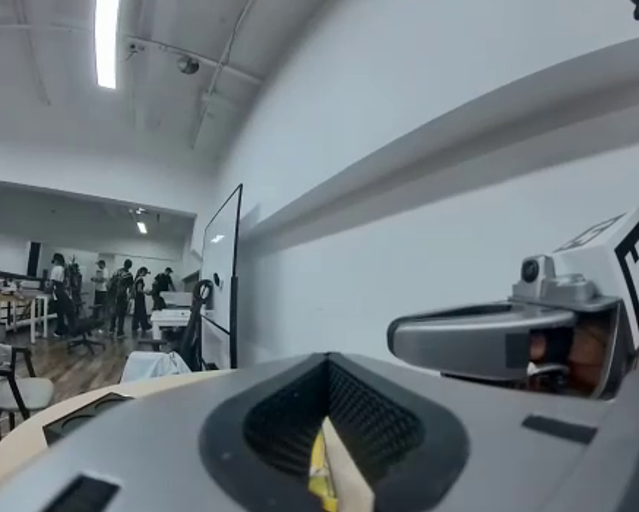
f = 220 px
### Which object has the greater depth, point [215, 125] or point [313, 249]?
point [215, 125]

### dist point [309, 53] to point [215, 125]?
185 cm

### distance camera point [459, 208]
57 cm

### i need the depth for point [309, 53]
115 cm

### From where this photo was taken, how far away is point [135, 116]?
220 cm

